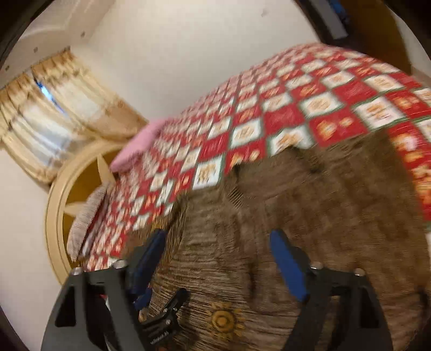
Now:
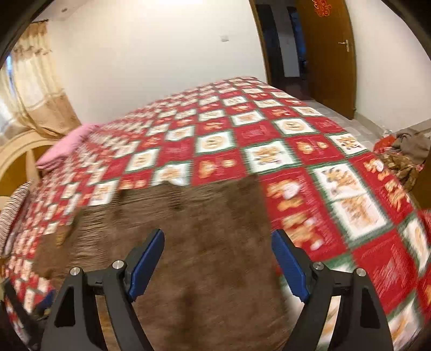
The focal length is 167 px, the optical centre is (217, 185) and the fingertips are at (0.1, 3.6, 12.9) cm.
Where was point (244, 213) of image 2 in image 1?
[393, 164]
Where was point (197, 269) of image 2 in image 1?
[365, 227]
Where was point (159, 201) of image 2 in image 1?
[290, 167]
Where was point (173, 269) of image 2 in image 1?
[337, 233]
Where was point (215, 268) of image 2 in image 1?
[382, 223]
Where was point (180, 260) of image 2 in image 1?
[342, 222]
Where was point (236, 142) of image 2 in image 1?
[341, 102]
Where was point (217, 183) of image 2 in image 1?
[347, 141]
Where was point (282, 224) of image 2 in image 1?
[413, 175]
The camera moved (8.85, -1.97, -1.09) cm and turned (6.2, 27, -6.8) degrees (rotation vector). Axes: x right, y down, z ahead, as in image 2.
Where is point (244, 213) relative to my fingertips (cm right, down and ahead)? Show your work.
Same point in image 1: (393, 164)
Lens distortion: too large to triangulate
Estimated depth ≈ 20.9 cm
Right of the camera = (x - centre x) * depth / focal length = (244 - 217) * 20.9 / 167 = 3.4 cm
Down from the camera = (y - centre y) * depth / focal length = (213 - 185) * 20.9 / 167 = 3.5 cm
Offset = (right, down, depth) - fingertips = (3.4, 3.5, 20.9) - (0.1, 3.6, 12.9) = (3.3, -0.1, 8.0) cm
If I closed now, would that point be between the fingertips? no
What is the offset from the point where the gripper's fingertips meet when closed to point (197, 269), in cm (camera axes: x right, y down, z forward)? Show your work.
Same point in image 1: (365, 227)
Lens distortion: too large to triangulate
Estimated depth ≈ 16.4 cm
Right of the camera ≈ -2.1 cm
Down from the camera ≈ 9.0 cm
Offset = (right, down, depth) - fingertips = (-2.1, 9.0, 16.4) - (0.1, 3.6, 12.9) = (-2.2, 5.4, 3.5) cm
If I closed now, would that point be between the fingertips? no
